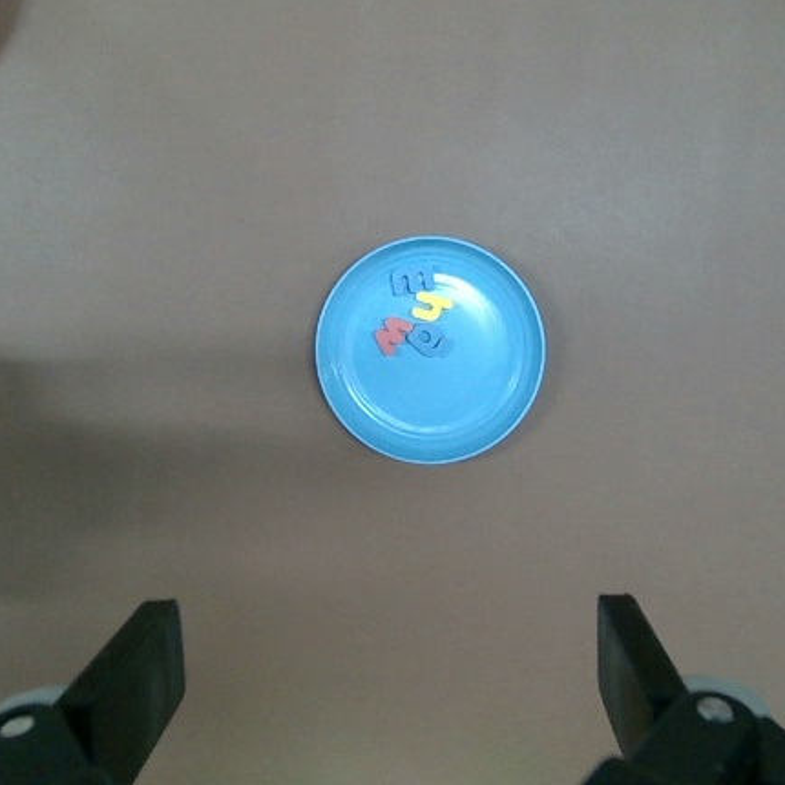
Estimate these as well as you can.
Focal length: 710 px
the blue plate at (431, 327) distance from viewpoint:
62.3 cm
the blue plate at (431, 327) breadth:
19.7 cm
